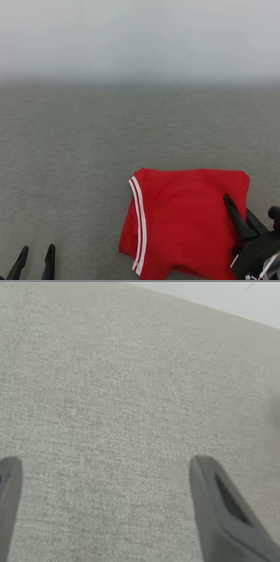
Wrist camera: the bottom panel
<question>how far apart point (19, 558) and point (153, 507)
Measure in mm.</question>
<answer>I'd say 61 mm.</answer>
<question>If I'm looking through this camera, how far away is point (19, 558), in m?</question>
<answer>Roughly 0.144 m from the viewpoint.</answer>
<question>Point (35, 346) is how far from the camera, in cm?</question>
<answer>Point (35, 346) sits about 23.5 cm away.</answer>
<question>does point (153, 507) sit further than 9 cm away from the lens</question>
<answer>Yes.</answer>
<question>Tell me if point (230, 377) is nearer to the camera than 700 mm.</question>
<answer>Yes.</answer>
